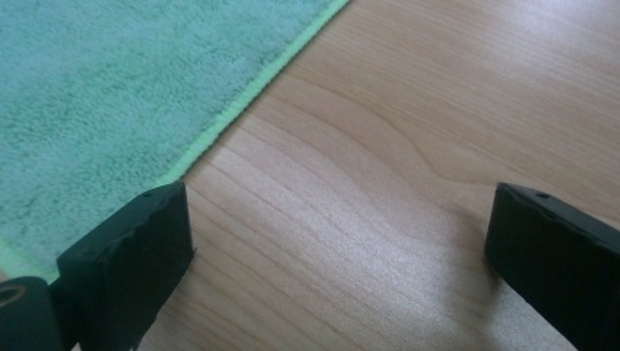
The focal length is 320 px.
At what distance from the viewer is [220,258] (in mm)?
99

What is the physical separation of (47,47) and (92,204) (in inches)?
3.27

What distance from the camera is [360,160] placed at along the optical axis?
11.2 centimetres

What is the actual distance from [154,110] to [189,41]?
0.037 metres

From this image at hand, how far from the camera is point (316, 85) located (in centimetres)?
12.6

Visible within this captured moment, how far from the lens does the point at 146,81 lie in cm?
12.9

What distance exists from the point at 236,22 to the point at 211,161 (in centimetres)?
7.0

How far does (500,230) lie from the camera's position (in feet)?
0.261

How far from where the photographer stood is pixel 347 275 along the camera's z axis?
0.316ft

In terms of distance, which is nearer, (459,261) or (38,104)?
(459,261)

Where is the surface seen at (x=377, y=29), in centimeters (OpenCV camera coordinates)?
(3.0, -6.3, 13.8)

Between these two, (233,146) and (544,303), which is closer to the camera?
(544,303)

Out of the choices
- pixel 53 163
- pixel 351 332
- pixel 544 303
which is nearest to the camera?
pixel 544 303

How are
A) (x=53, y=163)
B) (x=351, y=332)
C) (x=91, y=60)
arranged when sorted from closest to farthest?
(x=351, y=332) → (x=53, y=163) → (x=91, y=60)

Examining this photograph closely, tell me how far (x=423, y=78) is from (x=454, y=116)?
20 mm

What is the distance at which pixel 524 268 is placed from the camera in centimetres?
7.4

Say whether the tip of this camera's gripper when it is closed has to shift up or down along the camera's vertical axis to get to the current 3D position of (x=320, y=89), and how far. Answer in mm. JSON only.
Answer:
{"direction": "up", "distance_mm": 40}

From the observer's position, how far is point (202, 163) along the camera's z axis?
11.3 cm

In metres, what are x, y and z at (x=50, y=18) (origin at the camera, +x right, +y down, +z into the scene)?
(-0.119, -0.072, 0.145)

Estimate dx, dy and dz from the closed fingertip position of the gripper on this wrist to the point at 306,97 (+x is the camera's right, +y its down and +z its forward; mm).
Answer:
(-10, -37, 11)

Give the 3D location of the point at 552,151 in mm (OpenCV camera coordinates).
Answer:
(87, -8, 113)

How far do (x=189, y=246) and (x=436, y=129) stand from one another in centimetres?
9.3

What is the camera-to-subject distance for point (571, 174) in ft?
0.357

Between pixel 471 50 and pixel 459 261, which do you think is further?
pixel 471 50

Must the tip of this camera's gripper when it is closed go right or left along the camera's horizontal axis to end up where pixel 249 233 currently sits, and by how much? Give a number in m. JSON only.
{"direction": "left", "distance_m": 0.028}

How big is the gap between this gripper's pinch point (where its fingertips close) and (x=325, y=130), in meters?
0.024

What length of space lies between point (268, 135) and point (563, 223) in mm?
89
